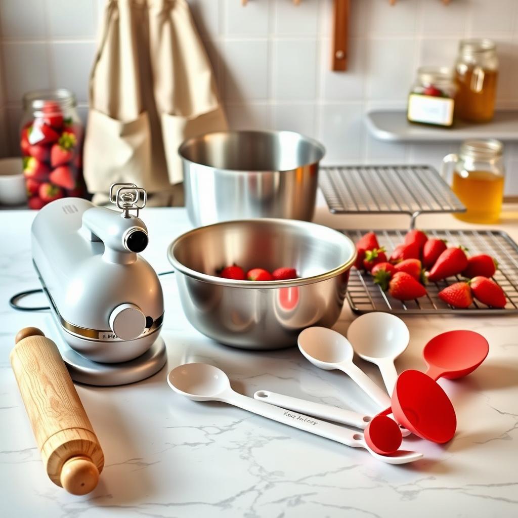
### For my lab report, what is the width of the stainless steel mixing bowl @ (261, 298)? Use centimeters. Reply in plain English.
Maybe 20.2 centimetres.

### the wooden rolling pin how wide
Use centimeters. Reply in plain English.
roughly 5.5 centimetres

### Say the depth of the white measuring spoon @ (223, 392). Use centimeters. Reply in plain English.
Maybe 118.4 centimetres.

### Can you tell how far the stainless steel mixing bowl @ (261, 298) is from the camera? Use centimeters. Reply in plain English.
It's about 122.8 centimetres away.

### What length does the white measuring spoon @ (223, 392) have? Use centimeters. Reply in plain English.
That's around 28.5 centimetres.

